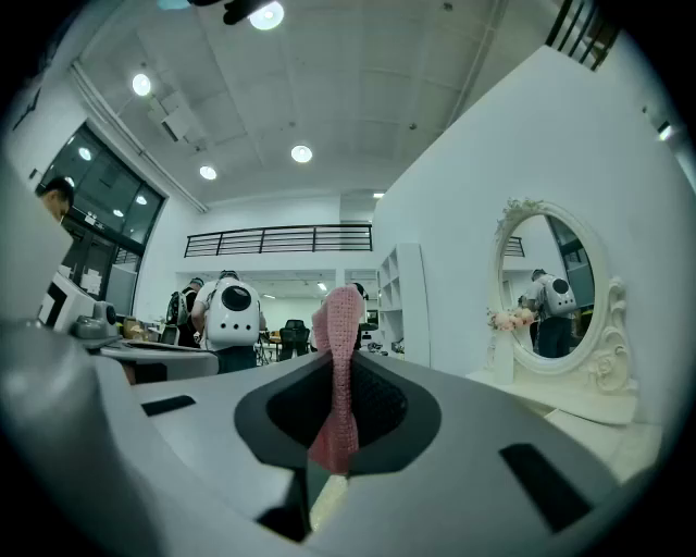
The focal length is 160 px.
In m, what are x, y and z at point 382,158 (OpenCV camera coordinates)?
(1.150, -3.529, 4.426)

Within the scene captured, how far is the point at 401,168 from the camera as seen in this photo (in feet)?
15.228

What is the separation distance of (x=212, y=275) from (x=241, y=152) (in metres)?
3.947

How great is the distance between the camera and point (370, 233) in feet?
14.633

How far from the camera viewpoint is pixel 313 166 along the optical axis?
183.02 inches

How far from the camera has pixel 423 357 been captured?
128.5cm

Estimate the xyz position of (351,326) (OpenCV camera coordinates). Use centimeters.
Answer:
(0.4, 3.3, 9.7)

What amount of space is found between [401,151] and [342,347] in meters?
5.713

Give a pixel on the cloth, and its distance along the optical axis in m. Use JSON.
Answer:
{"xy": [343, 317], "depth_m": 0.099}

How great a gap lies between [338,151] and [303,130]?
1194 millimetres

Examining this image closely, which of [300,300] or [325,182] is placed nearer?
[325,182]

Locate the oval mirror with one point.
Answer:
(555, 287)

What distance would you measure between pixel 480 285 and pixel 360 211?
14.964ft

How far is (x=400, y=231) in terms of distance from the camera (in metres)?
2.144

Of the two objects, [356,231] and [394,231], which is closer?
[394,231]

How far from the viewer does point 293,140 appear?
3.857 m

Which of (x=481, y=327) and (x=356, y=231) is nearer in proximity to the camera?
(x=481, y=327)

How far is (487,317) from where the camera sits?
702 millimetres

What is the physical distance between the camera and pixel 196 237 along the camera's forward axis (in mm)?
4345
